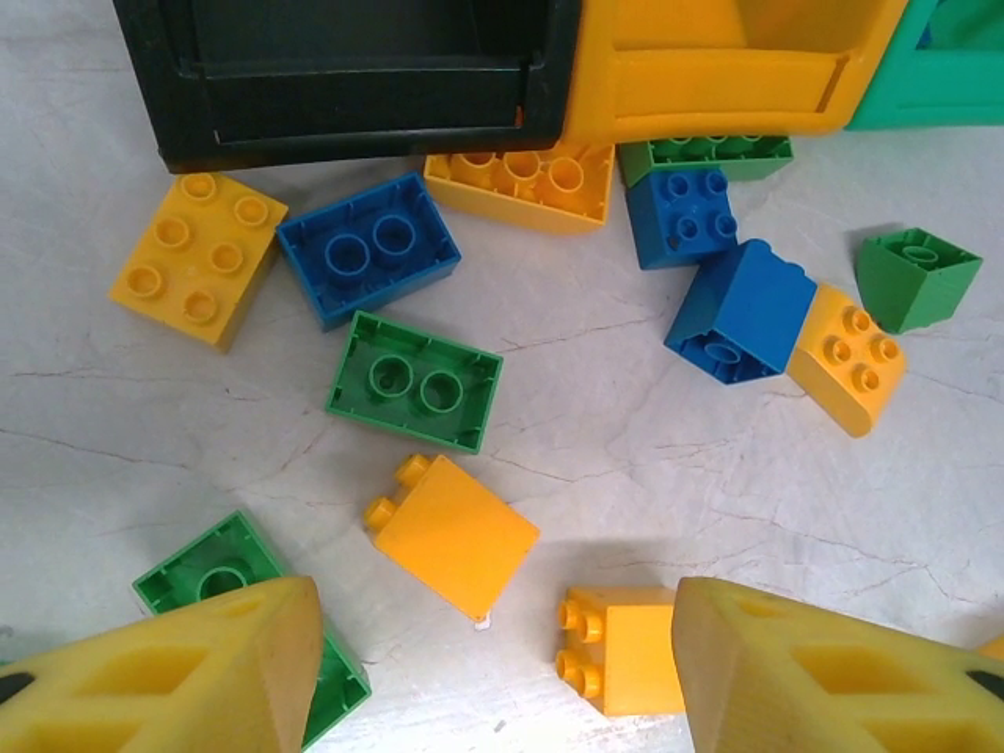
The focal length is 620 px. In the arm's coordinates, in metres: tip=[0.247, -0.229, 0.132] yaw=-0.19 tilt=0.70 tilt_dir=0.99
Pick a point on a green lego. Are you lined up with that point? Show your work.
Green lego: pixel (405, 380)
Where the gripper would land if it went straight down: (406, 559)
Error right in the picture ≈ 0.001 m
Error up in the picture ≈ 0.052 m
Picture right, in the arm's axes = (cos(yaw), sin(yaw)) = (cos(-0.19), sin(-0.19)) = (0.982, -0.189)
Picture up, in the arm's axes = (-sin(yaw), cos(yaw)) = (0.189, 0.982)
Move = error right × picture right + error up × picture up = 0.001 × (0.982, -0.189) + 0.052 × (0.189, 0.982) = (0.011, 0.051) m
Goal = tip + move = (0.247, -0.229) + (0.011, 0.051) = (0.258, -0.178) m
Length of the move = √(0.011² + 0.051²) = 0.052 m
Lined up (within 0.02 m)? 0.052 ≥ 0.02, so no
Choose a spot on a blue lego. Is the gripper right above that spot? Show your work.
Blue lego: pixel (374, 247)
Where the gripper would land if it went straight down: (406, 559)
Error right in the picture ≈ -0.011 m
Error up in the picture ≈ 0.094 m
Picture right, in the arm's axes = (cos(yaw), sin(yaw)) = (cos(-0.19), sin(-0.19)) = (0.982, -0.189)
Picture up, in the arm's axes = (-sin(yaw), cos(yaw)) = (0.189, 0.982)
Move = error right × picture right + error up × picture up = -0.011 × (0.982, -0.189) + 0.094 × (0.189, 0.982) = (0.007, 0.094) m
Goal = tip + move = (0.247, -0.229) + (0.007, 0.094) = (0.254, -0.135) m
Length of the move = √(0.007² + 0.094²) = 0.094 m
Lined up (within 0.02 m)? 0.094 ≥ 0.02, so no
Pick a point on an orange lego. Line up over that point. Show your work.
Orange lego: pixel (193, 275)
Where the gripper would land if it went straight down: (406, 559)
Error right in the picture ≈ -0.061 m
Error up in the picture ≈ 0.080 m
Picture right, in the arm's axes = (cos(yaw), sin(yaw)) = (cos(-0.19), sin(-0.19)) = (0.982, -0.189)
Picture up, in the arm's axes = (-sin(yaw), cos(yaw)) = (0.189, 0.982)
Move = error right × picture right + error up × picture up = -0.061 × (0.982, -0.189) + 0.080 × (0.189, 0.982) = (-0.045, 0.090) m
Goal = tip + move = (0.247, -0.229) + (-0.045, 0.090) = (0.202, -0.139) m
Length of the move = √((-0.045)² + 0.090²) = 0.101 m
Lined up already (within 0.02 m)? 0.101 ≥ 0.02, so no
